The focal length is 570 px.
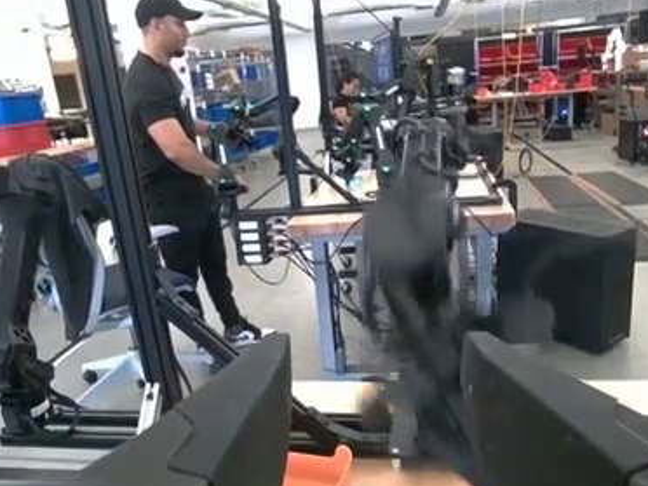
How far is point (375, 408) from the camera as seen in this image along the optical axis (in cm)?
79.7

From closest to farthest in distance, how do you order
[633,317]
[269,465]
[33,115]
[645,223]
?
1. [269,465]
2. [633,317]
3. [33,115]
4. [645,223]

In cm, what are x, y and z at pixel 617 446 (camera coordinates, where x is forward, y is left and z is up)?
(6.2, -3.4, -2.3)

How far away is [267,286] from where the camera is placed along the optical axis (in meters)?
3.473

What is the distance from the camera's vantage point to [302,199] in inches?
83.01

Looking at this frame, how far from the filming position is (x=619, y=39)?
17.424 feet

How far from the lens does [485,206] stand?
6.283 ft

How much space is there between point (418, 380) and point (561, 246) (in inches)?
91.16

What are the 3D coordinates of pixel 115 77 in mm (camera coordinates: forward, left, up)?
(649, 239, 189)

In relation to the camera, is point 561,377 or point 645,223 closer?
point 561,377

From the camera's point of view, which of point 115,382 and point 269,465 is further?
point 115,382

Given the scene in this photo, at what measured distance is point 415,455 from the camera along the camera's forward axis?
68.5 cm

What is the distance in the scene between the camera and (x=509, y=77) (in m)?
5.486

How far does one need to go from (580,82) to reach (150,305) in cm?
585.3

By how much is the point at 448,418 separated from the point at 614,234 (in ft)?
7.449

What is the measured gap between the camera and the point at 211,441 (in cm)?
6.3

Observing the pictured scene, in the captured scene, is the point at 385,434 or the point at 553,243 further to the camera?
the point at 553,243

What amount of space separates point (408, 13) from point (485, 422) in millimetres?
5358

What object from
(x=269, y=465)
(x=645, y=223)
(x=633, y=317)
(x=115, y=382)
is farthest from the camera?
(x=645, y=223)

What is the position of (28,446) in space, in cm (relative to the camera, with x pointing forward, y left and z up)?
(80.9, 43.2, -29.8)

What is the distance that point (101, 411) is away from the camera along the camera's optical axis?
33.32 inches

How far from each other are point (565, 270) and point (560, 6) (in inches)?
149.81

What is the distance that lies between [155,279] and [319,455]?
30.5cm
